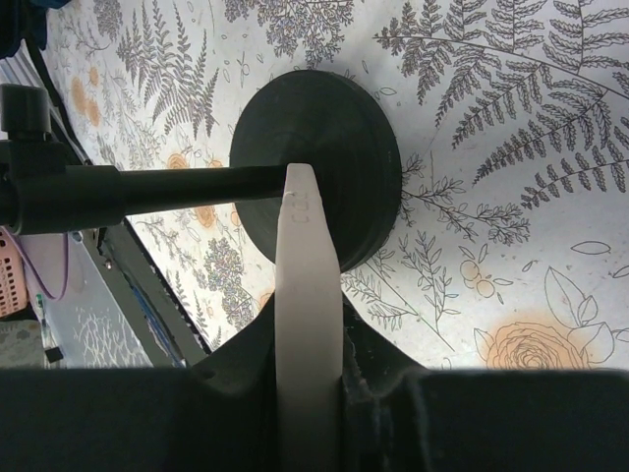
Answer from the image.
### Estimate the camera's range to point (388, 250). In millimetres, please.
Roughly 223 mm from the viewpoint.

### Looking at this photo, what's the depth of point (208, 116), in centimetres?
It's about 30.6 cm away.

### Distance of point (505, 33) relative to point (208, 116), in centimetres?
About 20.8 cm, straight-line.

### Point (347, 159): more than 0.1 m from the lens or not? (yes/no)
Yes.

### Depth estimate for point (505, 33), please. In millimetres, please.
Somewhere near 161 mm.

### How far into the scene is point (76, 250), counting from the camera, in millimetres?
Maybe 600 mm.

